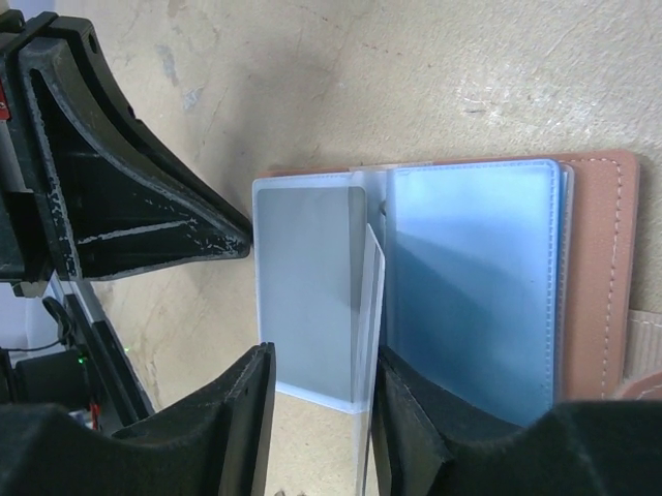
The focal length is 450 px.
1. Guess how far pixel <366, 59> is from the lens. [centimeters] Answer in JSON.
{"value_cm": 17.4}
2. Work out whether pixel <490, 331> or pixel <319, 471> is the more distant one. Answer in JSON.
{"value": "pixel <319, 471>"}
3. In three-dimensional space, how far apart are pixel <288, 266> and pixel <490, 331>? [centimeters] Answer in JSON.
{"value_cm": 8.7}
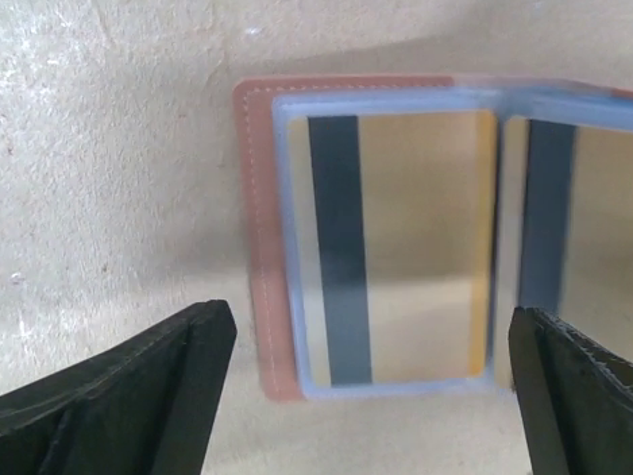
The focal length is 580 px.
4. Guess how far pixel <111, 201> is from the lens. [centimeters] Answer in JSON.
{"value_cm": 16.7}
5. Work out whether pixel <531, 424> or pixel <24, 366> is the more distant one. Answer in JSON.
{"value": "pixel <24, 366>"}
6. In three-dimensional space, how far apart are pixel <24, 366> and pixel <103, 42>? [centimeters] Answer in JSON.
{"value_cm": 9.5}
